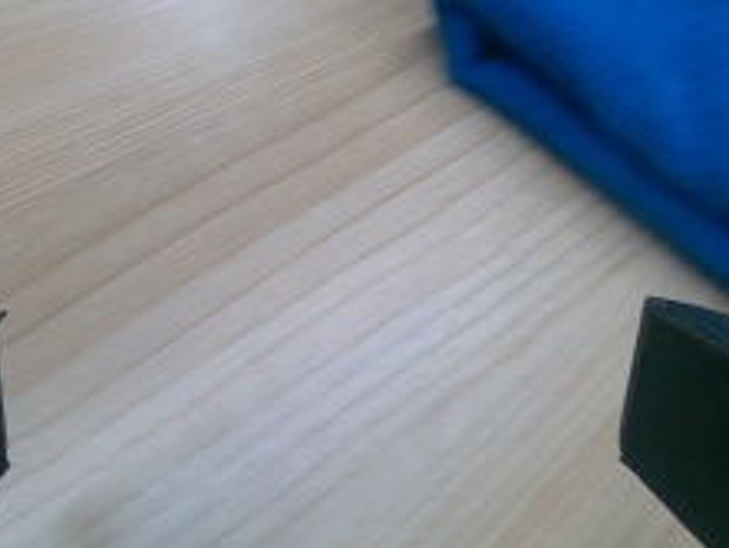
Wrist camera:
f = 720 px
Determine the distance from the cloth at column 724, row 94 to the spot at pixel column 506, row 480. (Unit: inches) 4.2 inches
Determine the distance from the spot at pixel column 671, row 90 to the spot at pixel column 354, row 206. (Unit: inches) 3.1 inches
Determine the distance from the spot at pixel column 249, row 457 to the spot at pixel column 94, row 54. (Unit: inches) 4.6 inches
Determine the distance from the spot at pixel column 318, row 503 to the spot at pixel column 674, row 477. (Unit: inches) 2.5 inches
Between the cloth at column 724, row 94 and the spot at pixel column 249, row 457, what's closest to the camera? The spot at pixel column 249, row 457
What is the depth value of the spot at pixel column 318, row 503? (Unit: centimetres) 13.5 centimetres
